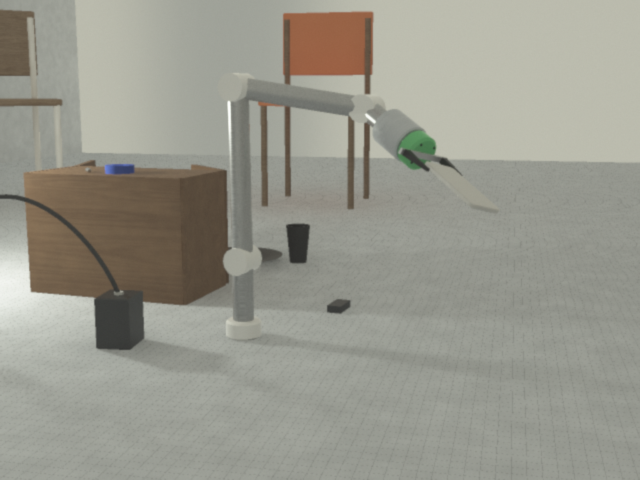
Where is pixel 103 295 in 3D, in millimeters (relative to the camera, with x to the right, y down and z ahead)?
(-411, 105, 1573)

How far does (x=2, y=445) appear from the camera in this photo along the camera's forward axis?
3.720ft

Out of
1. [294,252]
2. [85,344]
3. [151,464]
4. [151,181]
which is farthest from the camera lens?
[294,252]

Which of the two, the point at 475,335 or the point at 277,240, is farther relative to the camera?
the point at 277,240

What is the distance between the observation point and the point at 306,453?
1110 mm

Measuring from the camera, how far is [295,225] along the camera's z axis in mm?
2405

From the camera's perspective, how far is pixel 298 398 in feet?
4.30

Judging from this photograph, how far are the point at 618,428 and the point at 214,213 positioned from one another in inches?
44.02

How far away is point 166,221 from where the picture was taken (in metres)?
1.87

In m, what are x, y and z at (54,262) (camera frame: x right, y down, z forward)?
(-0.635, 0.054, 1.985)

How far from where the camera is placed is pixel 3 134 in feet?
19.45

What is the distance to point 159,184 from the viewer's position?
73.31 inches

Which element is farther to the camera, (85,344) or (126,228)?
(126,228)

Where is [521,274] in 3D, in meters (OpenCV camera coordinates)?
(0.542, 0.093, 2.229)

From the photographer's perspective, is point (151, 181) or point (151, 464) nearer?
point (151, 464)

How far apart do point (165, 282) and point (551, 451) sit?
3.423 feet

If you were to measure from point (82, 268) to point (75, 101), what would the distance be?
527.2cm

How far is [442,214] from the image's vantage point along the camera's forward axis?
3.36 meters

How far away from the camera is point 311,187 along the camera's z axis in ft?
14.29

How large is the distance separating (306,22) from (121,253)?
219.0cm

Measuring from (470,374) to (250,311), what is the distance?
17.85 inches

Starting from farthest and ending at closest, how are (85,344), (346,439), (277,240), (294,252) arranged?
(277,240)
(294,252)
(85,344)
(346,439)

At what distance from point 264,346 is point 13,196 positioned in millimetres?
558
